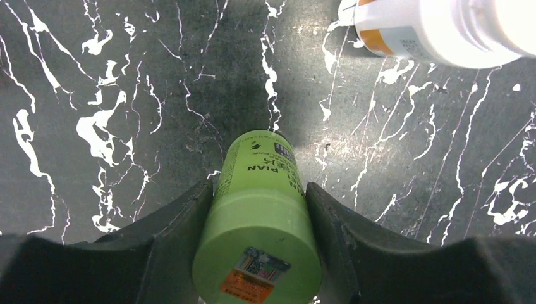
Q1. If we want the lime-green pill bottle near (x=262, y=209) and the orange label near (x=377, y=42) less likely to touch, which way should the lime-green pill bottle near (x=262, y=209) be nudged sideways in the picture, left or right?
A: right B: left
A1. B: left

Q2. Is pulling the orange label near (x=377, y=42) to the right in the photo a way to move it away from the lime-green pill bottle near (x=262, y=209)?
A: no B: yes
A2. B: yes

